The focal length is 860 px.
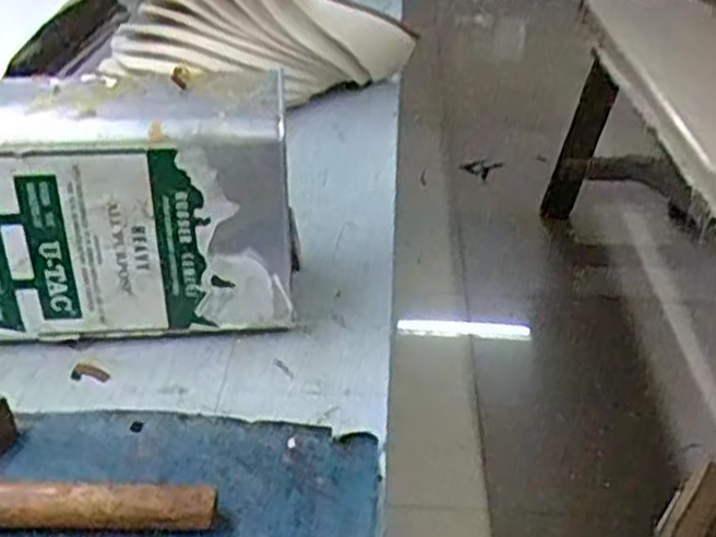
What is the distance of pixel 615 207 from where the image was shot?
1547 millimetres

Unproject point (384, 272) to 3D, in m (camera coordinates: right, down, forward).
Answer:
(0.020, 0.003, 0.630)

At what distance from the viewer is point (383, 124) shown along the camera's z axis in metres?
0.806

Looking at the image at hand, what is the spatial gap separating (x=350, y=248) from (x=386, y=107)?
0.220 meters

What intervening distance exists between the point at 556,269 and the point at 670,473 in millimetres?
702

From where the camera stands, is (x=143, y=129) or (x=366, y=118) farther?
(x=366, y=118)

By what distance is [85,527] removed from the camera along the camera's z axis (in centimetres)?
43.4

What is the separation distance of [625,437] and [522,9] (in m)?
0.780

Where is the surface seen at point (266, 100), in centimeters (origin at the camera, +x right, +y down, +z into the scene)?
(-5.4, -9.9, 50.8)

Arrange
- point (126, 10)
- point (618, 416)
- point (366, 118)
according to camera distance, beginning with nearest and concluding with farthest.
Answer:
point (366, 118), point (126, 10), point (618, 416)

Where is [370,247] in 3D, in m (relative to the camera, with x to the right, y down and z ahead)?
(0.010, -0.016, 0.658)

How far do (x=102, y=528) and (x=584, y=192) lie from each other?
1341 mm

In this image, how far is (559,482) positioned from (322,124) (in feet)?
2.995

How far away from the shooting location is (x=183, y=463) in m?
0.481

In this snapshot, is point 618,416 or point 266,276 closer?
point 266,276

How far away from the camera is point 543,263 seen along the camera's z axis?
6.656 feet

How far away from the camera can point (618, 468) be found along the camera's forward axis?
1441mm

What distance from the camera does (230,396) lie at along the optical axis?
0.528 meters

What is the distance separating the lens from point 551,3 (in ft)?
4.784

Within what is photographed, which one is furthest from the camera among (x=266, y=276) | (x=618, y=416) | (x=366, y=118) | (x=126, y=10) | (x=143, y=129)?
(x=618, y=416)

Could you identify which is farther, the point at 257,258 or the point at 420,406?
the point at 420,406

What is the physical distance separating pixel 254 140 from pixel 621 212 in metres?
1.197

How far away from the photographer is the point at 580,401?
1.384 metres
